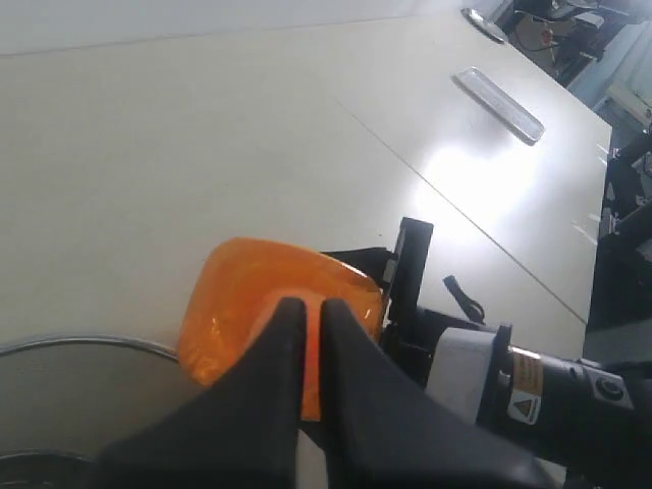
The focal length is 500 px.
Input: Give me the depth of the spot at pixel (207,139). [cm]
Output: ~58.1 centimetres
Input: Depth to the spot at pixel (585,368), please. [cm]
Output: ~26.8 centimetres
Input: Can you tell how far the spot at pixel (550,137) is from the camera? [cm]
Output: ~120.8 centimetres
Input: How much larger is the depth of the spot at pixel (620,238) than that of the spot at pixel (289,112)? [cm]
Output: ~13.8 centimetres
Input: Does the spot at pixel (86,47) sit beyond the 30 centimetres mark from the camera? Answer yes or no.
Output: yes
